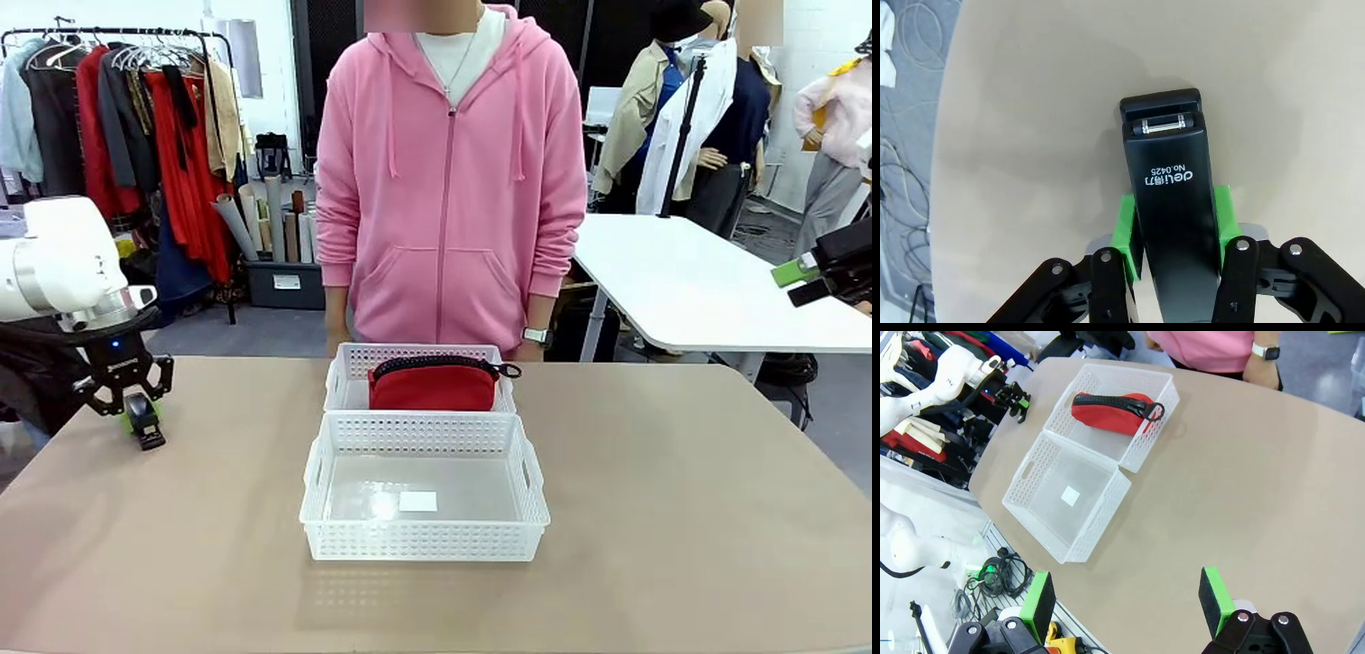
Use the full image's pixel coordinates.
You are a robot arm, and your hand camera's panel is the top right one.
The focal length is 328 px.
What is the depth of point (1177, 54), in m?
0.13
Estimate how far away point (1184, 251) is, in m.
0.12
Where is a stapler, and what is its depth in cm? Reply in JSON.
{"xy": [1169, 195], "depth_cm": 11.1}
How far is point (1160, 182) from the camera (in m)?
0.11
